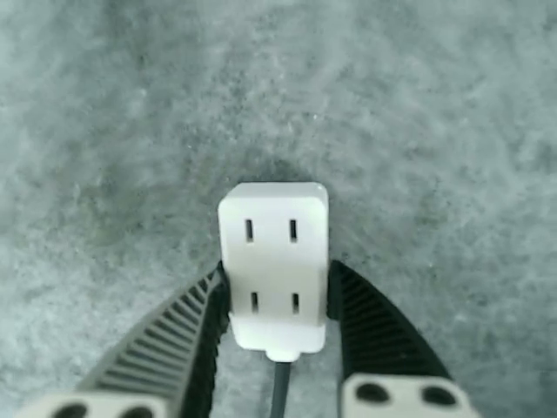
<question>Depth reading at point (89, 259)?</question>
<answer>In this image, the depth of point (89, 259) is roughly 14.1 centimeters.</answer>
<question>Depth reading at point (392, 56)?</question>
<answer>In this image, the depth of point (392, 56) is roughly 10.7 centimeters.</answer>
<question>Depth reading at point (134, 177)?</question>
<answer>In this image, the depth of point (134, 177) is roughly 12.8 centimeters.</answer>
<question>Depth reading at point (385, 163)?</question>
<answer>In this image, the depth of point (385, 163) is roughly 11.7 centimeters.</answer>
